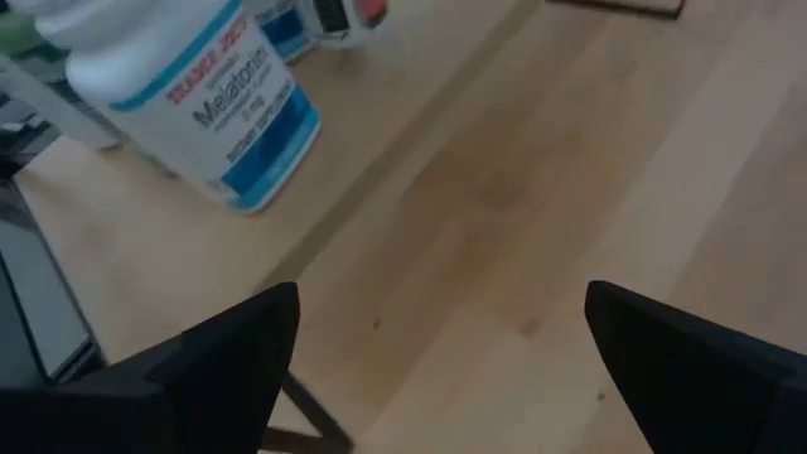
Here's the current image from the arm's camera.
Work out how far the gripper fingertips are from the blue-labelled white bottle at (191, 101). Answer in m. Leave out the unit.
0.088
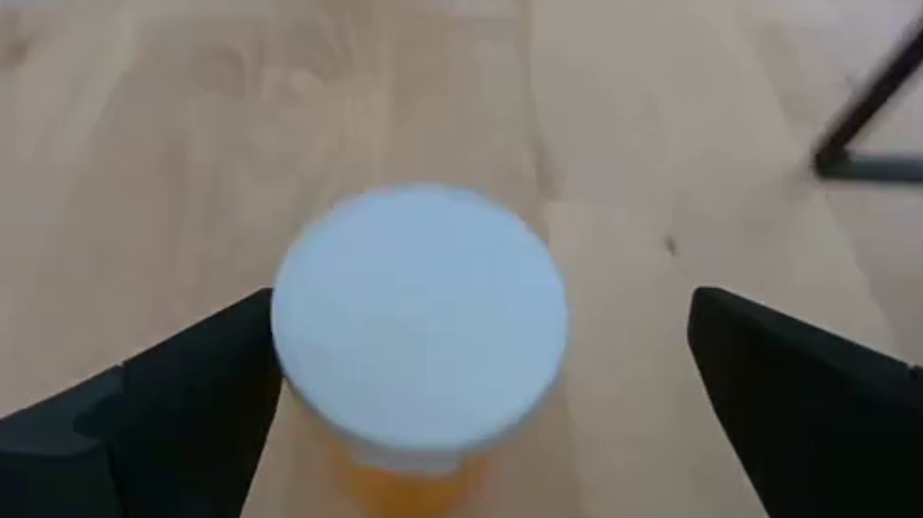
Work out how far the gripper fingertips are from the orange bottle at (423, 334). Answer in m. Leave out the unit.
0.022
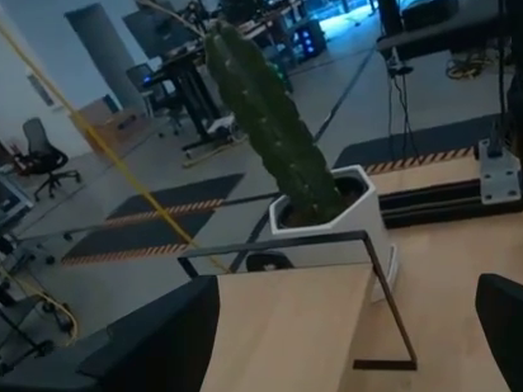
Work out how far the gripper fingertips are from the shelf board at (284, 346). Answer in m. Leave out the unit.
0.209
